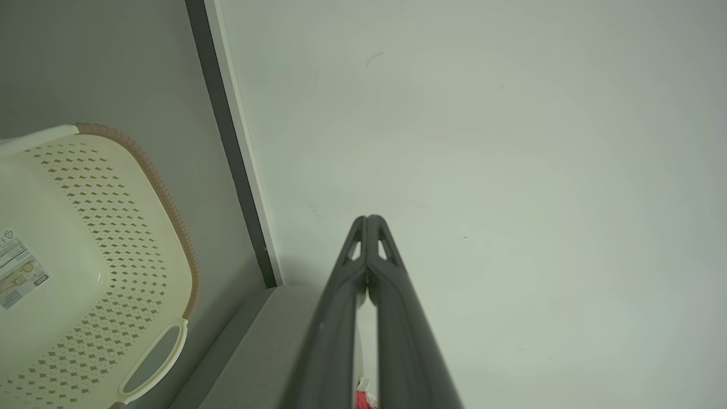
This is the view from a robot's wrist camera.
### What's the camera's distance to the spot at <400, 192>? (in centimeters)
Its depth is about 48.4 cm.

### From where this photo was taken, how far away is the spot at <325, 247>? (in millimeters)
Close to 593 mm.

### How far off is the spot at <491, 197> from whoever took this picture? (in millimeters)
Roughly 443 mm.

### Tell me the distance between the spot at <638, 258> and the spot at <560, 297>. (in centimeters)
About 13.4 cm.

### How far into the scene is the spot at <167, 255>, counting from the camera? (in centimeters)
32.7 cm from the camera.

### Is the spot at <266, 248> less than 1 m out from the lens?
yes

